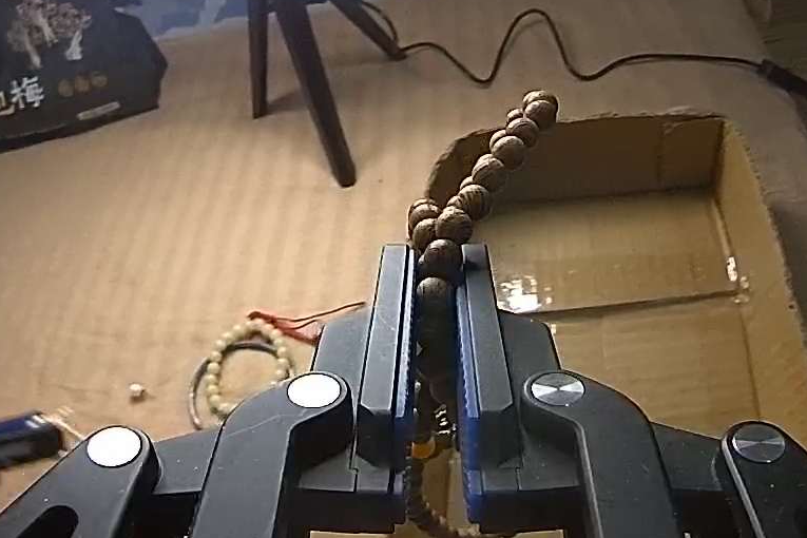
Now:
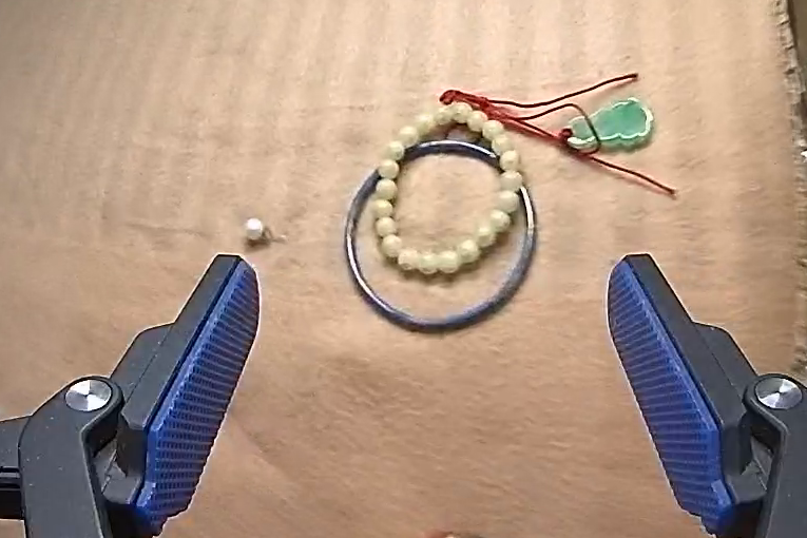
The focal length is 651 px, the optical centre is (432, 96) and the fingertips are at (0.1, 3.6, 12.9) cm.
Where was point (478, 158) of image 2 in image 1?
[267, 351]
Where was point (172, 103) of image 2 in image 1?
[87, 312]
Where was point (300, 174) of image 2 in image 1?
[165, 359]
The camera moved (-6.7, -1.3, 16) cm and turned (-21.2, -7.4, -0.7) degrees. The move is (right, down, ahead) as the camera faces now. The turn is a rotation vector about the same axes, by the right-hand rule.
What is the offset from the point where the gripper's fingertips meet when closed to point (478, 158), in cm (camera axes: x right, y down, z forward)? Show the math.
Match in image 1: (267, 351)
Lens distortion: too large to triangulate
Estimated depth ≈ 23.8 cm
Right of the camera = (x − centre x) × depth ÷ focal length = (478 − 432) × 23.8 ÷ 651 = 1.7 cm
Down from the camera = (y − centre y) × depth ÷ focal length = (158 − 96) × 23.8 ÷ 651 = 2.3 cm
Offset = (right, down, depth) − fingertips = (1.7, 2.3, 23.8) − (0.1, 3.6, 12.9) = (1.6, -1.3, 10.9) cm
Would closing now pinch that exact spot? no
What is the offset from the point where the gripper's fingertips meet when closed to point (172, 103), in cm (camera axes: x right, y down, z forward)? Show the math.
Match in image 1: (87, 312)
Lens distortion: too large to triangulate
Estimated depth ≈ 30.0 cm
Right of the camera ≈ -12.7 cm
Down from the camera ≈ 0.4 cm
Offset = (right, down, depth) − fingertips = (-12.7, 0.4, 30.0) − (0.1, 3.6, 12.9) = (-12.8, -3.2, 17.1) cm
Would closing now pinch that exact spot? no
